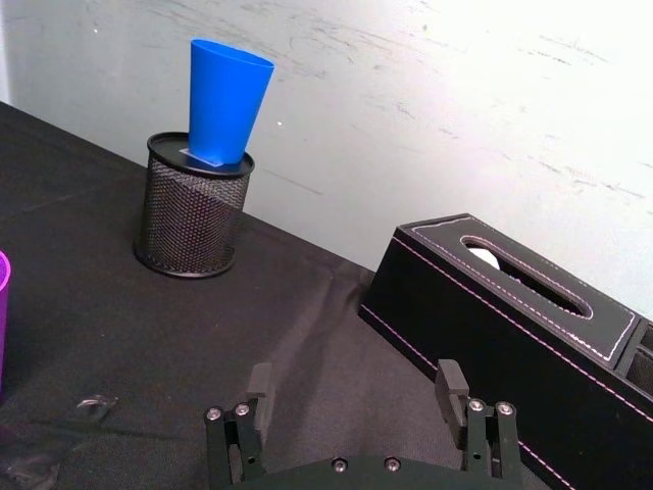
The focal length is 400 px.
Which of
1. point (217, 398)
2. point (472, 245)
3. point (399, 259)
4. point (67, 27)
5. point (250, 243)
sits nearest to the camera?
point (217, 398)

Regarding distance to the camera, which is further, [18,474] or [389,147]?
[389,147]

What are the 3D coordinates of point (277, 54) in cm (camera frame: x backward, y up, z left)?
(-64.4, 30.8, 7.9)

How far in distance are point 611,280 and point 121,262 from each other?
0.654 m

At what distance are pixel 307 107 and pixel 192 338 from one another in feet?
1.578

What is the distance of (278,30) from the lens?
2.064ft

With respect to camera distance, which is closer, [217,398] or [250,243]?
[217,398]

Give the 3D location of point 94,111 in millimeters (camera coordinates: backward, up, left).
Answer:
(-817, 275, 475)

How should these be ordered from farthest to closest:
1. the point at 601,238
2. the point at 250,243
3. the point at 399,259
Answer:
the point at 601,238, the point at 250,243, the point at 399,259

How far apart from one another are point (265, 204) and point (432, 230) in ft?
1.539

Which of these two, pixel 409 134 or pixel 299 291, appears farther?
pixel 409 134

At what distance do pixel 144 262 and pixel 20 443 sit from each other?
162mm

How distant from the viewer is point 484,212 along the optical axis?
624 millimetres

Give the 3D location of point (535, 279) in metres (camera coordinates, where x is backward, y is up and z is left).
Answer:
(-0.330, -0.028, -0.173)

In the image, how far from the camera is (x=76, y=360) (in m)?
0.240

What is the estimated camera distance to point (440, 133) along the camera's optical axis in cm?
60.3

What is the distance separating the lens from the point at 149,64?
732mm

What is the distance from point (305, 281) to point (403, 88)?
369mm

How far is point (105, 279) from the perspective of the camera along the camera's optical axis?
0.307 m

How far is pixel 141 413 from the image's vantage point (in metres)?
0.224

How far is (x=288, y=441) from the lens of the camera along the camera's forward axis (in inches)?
9.35

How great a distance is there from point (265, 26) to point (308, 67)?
0.313 feet

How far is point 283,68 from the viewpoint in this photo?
649 mm
